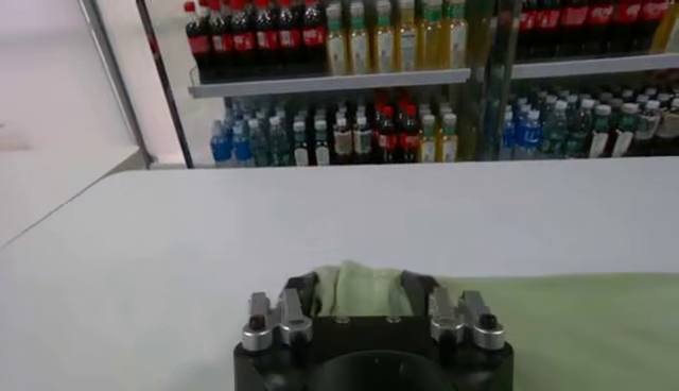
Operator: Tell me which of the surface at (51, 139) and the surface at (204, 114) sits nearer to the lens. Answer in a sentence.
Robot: Between the surface at (51, 139) and the surface at (204, 114), the one closer to the camera is the surface at (204, 114).
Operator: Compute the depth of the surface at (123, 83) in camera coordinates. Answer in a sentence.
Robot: From where the picture was taken, the surface at (123, 83) is about 6.0 ft away.
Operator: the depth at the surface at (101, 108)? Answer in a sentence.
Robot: The depth at the surface at (101, 108) is 6.1 ft.
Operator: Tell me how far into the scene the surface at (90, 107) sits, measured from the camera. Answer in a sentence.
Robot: The range from the camera to the surface at (90, 107) is 6.1 ft.
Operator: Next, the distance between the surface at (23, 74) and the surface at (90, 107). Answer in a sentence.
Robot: Measured in 3D, the distance from the surface at (23, 74) to the surface at (90, 107) is 0.9 ft.
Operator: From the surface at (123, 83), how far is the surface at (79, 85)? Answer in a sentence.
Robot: Between the surface at (123, 83) and the surface at (79, 85), the distance is 0.7 ft.
